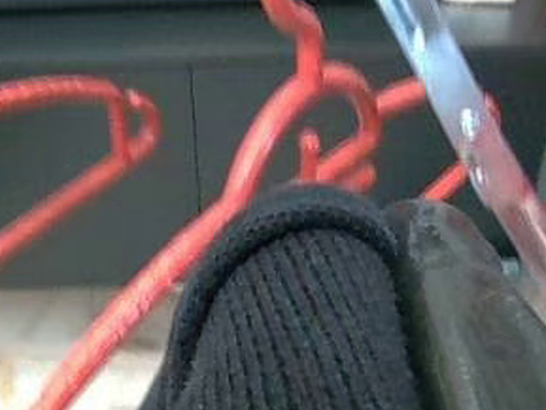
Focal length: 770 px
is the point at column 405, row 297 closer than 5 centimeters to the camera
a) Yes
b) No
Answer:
b
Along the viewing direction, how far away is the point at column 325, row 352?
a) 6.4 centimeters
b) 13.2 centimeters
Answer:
a
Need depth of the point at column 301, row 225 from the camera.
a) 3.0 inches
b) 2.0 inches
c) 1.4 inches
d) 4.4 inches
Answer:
a
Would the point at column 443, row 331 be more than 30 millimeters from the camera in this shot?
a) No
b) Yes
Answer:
b
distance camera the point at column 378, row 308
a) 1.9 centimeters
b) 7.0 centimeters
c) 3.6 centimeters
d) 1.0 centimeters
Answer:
b
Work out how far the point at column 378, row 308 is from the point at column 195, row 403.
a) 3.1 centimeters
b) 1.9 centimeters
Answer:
b
